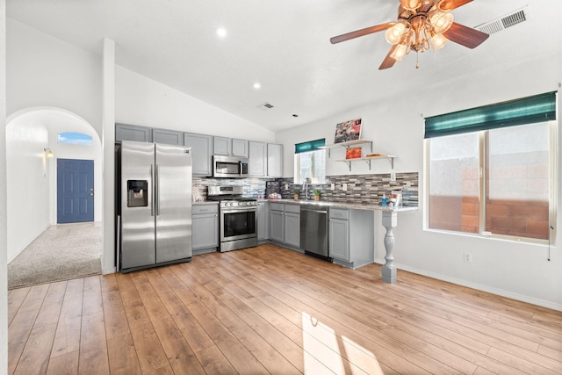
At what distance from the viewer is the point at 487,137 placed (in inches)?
121

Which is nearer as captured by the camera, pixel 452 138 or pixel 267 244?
pixel 452 138

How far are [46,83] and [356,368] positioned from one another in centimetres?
529

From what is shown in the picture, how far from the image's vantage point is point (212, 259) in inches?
168

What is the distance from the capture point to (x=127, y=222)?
3.66 metres

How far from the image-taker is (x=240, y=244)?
16.0 feet

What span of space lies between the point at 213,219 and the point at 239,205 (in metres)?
0.55

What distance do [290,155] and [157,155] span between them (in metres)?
2.82

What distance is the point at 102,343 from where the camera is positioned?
6.62 feet

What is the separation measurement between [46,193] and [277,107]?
22.8ft

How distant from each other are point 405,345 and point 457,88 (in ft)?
9.85

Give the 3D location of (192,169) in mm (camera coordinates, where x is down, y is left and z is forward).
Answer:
(-323, 1624, 4750)

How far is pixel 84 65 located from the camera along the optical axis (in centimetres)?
410

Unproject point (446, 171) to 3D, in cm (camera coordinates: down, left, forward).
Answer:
(-21, -222, 346)

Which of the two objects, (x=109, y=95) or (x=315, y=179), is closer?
(x=109, y=95)

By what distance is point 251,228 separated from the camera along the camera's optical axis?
5.04m

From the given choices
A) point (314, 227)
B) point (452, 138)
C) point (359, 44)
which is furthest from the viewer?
point (314, 227)

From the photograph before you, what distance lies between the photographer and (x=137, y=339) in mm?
2072

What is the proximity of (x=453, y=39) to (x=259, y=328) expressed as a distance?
2.74m

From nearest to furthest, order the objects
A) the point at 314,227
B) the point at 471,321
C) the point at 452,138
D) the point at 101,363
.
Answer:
the point at 101,363 → the point at 471,321 → the point at 452,138 → the point at 314,227

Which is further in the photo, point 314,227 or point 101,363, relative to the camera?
point 314,227

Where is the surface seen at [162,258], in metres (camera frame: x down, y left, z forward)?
(1.07, 1.78, 3.89)

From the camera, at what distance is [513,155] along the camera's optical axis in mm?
2908
